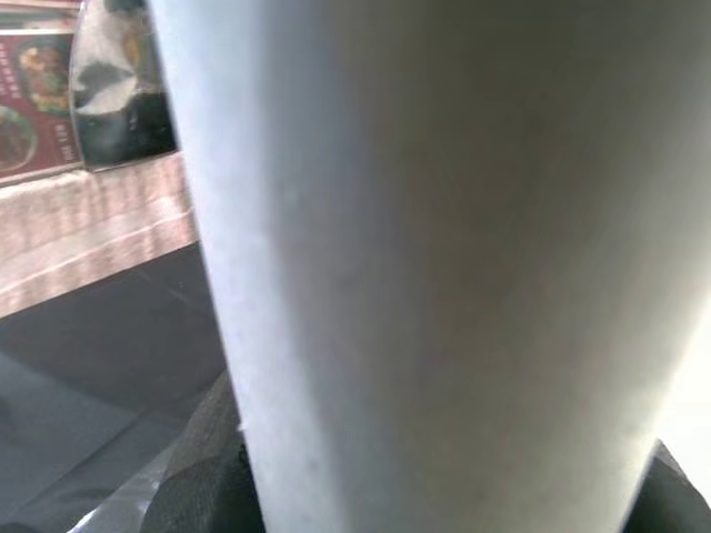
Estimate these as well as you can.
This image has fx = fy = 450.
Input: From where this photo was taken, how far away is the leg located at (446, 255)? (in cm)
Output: I'd say 5 centimetres.
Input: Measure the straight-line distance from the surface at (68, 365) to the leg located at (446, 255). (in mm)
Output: I'd say 283 millimetres.
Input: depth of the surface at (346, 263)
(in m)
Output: Estimated at 0.05 metres.
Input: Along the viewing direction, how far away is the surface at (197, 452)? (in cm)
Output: Looks like 7 centimetres.
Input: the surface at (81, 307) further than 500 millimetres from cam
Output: no
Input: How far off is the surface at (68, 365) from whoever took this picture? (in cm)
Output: Close to 26 centimetres.
